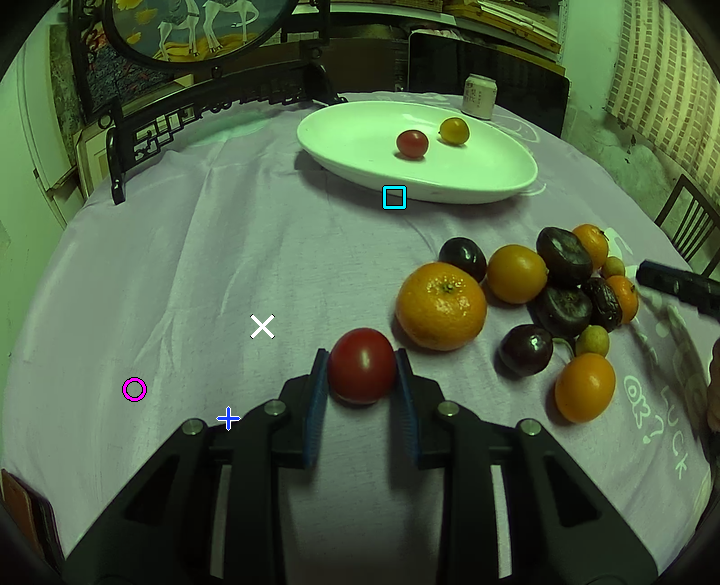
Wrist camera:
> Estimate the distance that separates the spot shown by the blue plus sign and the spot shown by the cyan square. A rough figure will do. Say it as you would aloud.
Eight inches.
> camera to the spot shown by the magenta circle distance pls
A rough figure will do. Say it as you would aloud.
Four inches.
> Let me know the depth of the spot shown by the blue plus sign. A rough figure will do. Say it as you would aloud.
Four inches.
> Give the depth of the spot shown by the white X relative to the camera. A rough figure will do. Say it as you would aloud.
Six inches.
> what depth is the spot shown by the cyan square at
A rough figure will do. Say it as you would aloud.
Nine inches.
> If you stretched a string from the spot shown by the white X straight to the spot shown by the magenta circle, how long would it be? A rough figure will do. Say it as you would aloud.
Four inches.
